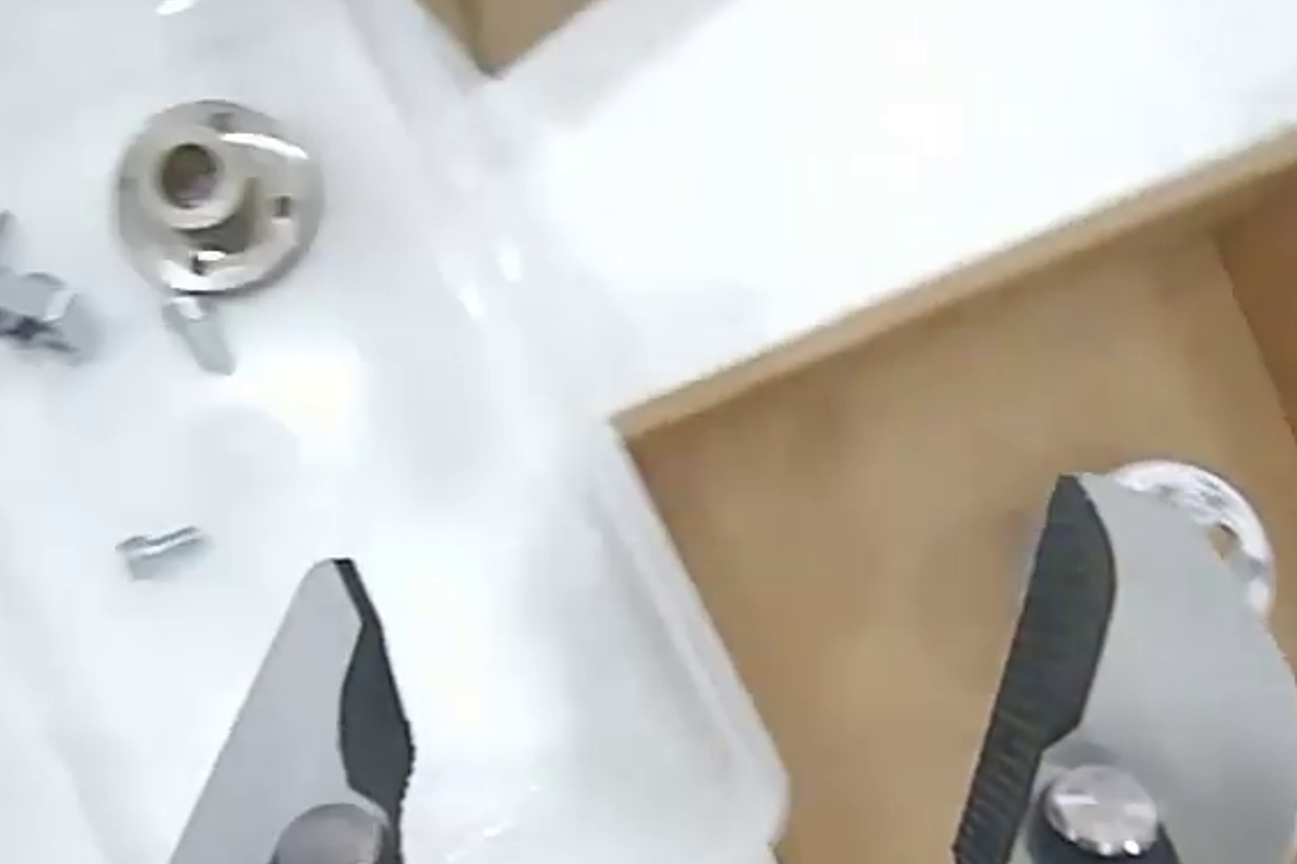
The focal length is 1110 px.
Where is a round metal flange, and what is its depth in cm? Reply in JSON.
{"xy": [220, 201], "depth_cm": 31.1}
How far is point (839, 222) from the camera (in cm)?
34.3
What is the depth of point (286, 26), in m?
0.330
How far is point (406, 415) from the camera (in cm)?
33.1
